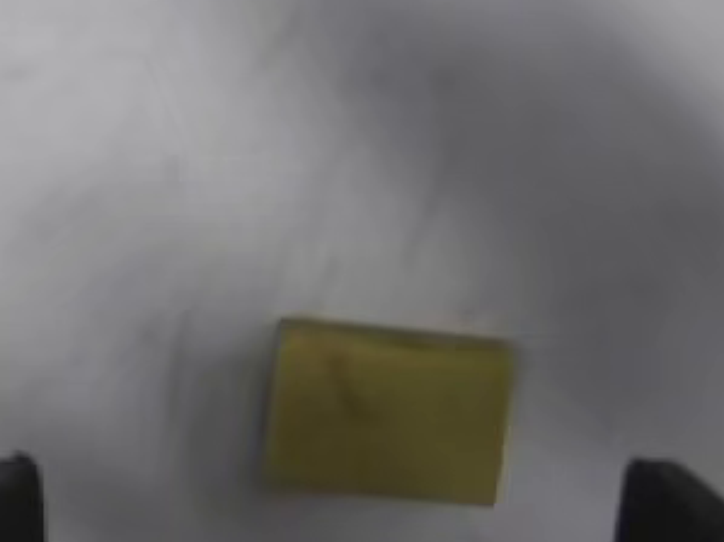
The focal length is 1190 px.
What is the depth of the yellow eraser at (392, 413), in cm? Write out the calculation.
True span ~ 3.2 cm
Endpoints: (269, 400), (505, 426)
Apparent span = sqrt((505 - 269)**2 + (426 - 400)**2) = 237 px
Distance = focal length * true span / apparent span = 1190 * 3.2 / 237 = 16.1 cm
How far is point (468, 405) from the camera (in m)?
0.162
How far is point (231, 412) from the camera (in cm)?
17.2
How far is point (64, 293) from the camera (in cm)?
16.8
